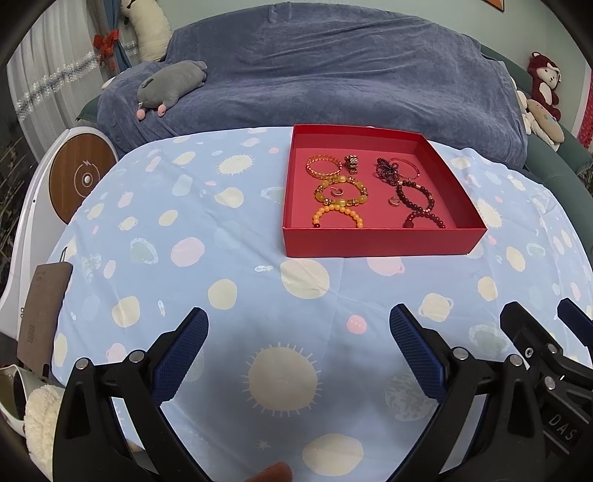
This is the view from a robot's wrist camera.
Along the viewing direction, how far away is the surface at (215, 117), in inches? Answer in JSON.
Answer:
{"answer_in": 31.3}
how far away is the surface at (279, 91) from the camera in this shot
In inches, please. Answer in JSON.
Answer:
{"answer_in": 31.2}
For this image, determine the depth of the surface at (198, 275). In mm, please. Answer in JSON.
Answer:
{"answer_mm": 239}
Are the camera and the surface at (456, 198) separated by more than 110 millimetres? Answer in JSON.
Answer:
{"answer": true}
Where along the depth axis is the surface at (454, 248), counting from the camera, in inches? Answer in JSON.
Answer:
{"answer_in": 9.0}
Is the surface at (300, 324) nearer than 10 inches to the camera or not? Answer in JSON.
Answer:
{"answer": true}
